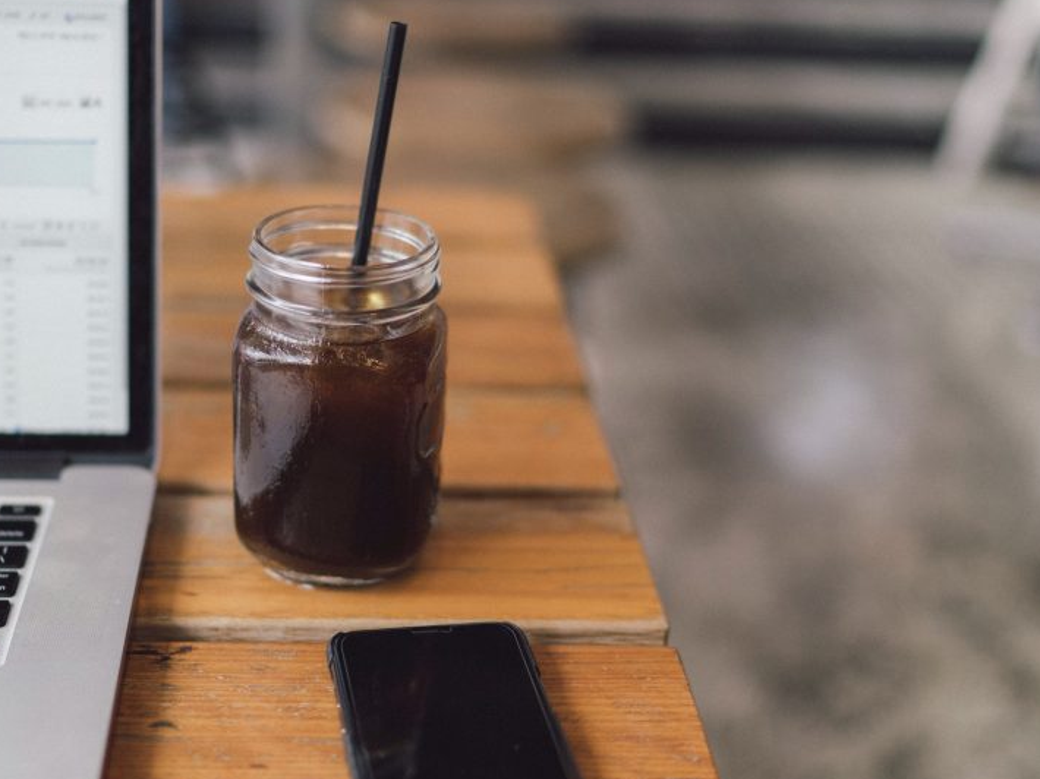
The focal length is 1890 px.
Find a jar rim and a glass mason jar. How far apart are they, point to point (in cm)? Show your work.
Jar rim: at (344, 221), depth ≈ 74.0 cm
Glass mason jar: at (337, 396), depth ≈ 67.6 cm
Offset across the image ≈ 6.8 cm
Depth offset = 74.0 − 67.6 = 6.4 cm
Straight-line distance = √(offset across the image² + depth offset²) = √(6.8² + 6.4²) = 9.3 cm
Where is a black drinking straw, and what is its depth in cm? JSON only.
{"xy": [378, 142], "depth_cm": 66.1}
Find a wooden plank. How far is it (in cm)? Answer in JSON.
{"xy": [293, 756], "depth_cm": 63.7}
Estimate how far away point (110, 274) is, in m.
0.749
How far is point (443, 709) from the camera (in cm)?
63.3
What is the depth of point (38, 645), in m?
0.656
